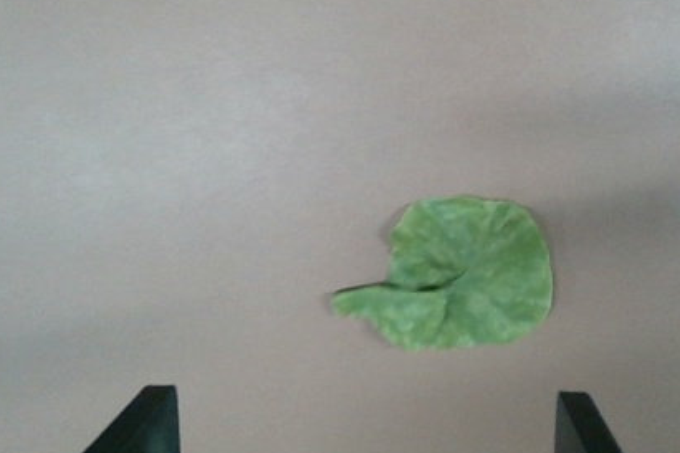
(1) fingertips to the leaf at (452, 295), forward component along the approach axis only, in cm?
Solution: roughly 26.4 cm
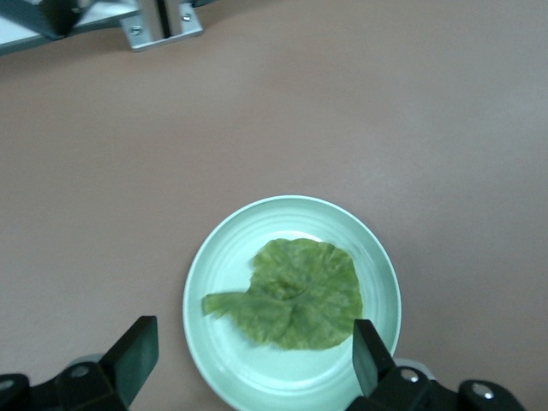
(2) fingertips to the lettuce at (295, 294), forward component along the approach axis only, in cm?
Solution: roughly 14.7 cm
